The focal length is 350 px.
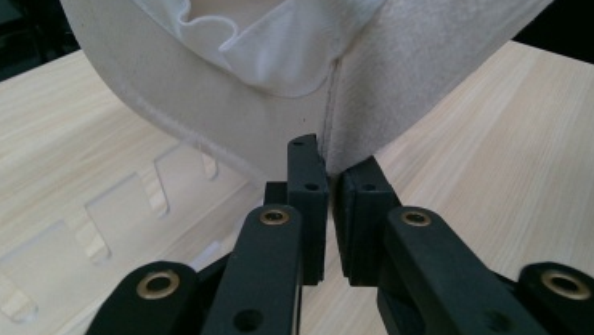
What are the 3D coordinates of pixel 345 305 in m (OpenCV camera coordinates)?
(0.028, 0.080, 0.201)

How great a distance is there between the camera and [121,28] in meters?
0.174

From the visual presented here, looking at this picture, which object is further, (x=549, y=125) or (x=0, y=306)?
(x=549, y=125)

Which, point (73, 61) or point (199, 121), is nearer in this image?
point (199, 121)

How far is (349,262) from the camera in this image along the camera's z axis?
89mm

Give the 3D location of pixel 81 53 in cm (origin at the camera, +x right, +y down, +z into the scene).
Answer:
(-24.1, -12.7, 38.9)

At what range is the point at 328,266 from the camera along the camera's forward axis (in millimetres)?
217

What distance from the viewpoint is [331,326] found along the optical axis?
193 millimetres

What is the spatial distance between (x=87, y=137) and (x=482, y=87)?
1.209 ft

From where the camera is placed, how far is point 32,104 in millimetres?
326

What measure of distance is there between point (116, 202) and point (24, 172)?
8.8 centimetres

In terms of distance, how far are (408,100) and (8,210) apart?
28.2 cm

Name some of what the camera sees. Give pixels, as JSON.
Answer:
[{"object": "cloth", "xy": [227, 95]}]

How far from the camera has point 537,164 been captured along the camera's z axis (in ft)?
0.896

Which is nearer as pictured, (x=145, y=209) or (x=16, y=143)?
(x=145, y=209)

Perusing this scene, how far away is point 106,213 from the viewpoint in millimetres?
240

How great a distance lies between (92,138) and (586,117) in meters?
0.438

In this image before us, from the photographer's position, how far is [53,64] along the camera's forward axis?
14.72 inches
